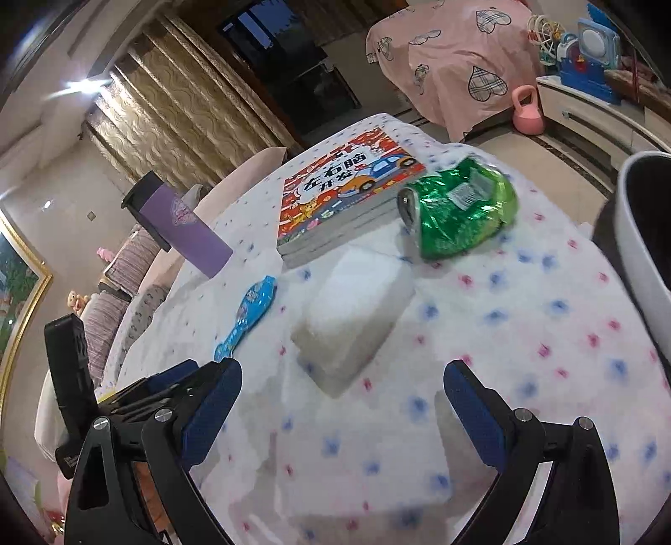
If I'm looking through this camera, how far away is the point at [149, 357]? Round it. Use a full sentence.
Along the camera's viewing axis, the point at [149, 357] is 36 cm out.
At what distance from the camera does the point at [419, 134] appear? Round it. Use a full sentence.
From the viewpoint of this photo, the point at [419, 134] is 30 cm away.
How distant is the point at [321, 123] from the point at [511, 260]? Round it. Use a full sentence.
Measured in 3D, the distance from the point at [511, 260] to the point at [321, 123] is 355 cm.
